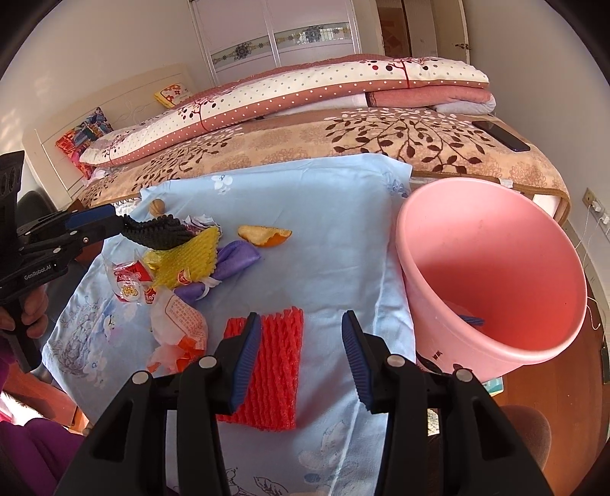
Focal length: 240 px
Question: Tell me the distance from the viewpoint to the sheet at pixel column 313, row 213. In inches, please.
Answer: From the lens, the sheet at pixel column 313, row 213 is about 11.3 in away.

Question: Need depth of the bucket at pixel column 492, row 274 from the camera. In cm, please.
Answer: From the lens, the bucket at pixel column 492, row 274 is about 26.6 cm away.

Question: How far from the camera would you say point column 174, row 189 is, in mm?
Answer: In this image, the depth of point column 174, row 189 is roughly 410 mm.

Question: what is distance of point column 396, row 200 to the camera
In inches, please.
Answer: Measured from the camera, point column 396, row 200 is 10.6 in away.

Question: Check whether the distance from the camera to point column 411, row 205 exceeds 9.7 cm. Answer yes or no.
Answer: Yes.

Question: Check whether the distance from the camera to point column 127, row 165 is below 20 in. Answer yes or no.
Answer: No.

